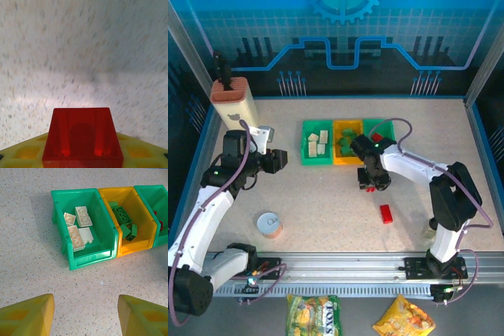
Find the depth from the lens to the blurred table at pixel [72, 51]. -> 12.7cm
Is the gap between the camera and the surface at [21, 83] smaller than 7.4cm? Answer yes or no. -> no
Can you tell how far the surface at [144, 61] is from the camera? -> 12.9cm
